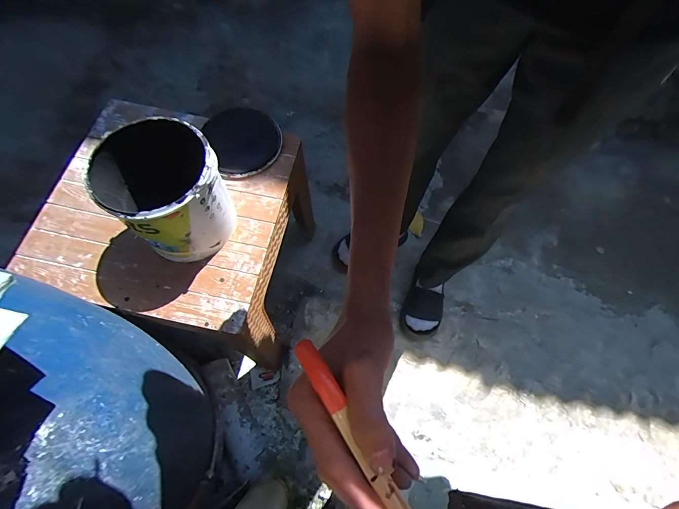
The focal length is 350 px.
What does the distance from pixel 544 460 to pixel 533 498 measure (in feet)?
0.336

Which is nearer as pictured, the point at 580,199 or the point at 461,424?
the point at 461,424

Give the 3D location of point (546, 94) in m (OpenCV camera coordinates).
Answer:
(0.296, -0.229, 0.495)

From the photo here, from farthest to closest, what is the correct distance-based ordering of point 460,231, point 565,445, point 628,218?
1. point 628,218
2. point 565,445
3. point 460,231

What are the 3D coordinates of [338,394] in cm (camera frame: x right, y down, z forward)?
(0.0, 8.8, 21.7)

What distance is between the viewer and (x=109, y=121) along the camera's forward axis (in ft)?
2.675

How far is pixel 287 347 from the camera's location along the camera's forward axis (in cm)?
101.2

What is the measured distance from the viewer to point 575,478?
3.011 feet

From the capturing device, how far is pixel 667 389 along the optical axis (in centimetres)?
103.8

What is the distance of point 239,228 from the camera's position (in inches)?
27.28

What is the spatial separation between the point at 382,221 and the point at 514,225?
111.9 centimetres

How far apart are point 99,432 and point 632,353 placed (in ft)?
4.529

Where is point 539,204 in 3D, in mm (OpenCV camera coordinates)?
(744, -188, 1292)

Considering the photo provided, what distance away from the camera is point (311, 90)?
1510 mm

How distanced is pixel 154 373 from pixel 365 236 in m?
0.443

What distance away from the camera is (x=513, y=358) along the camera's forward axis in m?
1.048

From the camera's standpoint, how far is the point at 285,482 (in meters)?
0.771

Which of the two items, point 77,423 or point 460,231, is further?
point 460,231

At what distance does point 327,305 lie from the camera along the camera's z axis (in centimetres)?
103.4

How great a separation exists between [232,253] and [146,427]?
31.4 centimetres

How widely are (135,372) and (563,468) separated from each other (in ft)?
3.495

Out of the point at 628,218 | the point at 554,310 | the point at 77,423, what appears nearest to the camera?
the point at 77,423

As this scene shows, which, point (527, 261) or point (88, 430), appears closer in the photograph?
point (88, 430)
